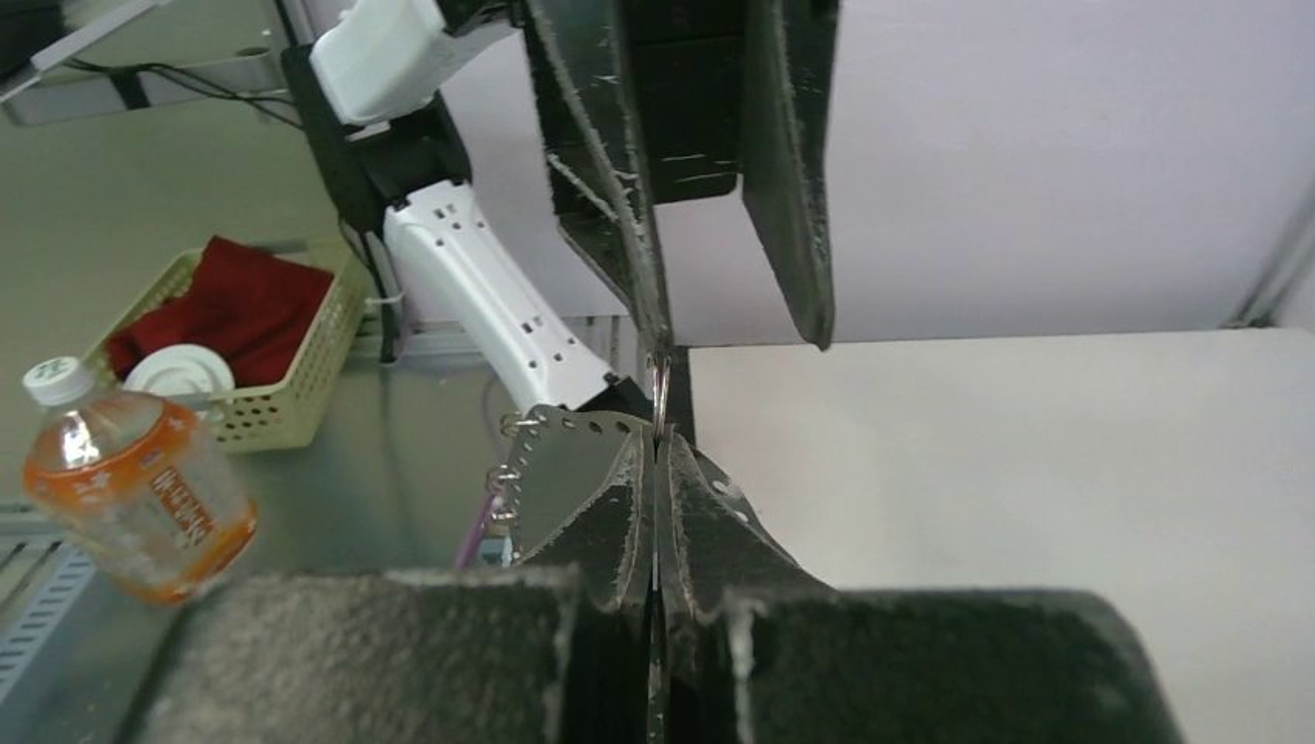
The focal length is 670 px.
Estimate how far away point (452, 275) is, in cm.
46.0
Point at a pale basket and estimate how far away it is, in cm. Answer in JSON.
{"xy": [267, 417], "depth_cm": 60.9}
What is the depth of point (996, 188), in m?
0.706
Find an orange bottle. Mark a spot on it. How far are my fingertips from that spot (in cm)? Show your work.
Where the fingertips would meet: pixel (655, 448), depth: about 14.9 cm
Orange bottle: pixel (129, 479), depth: about 44.1 cm
Forward = object depth - fingertip depth = 44.1 - 14.9 = 29.2 cm
Right of the fingertips: about -35.5 cm
Down from the fingertips: about 5.5 cm
Distance = sqrt(forward^2 + right^2 + down^2) = sqrt(29.2^2 + (-35.5)^2 + 5.5^2) = 46.3 cm
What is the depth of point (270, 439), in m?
0.629
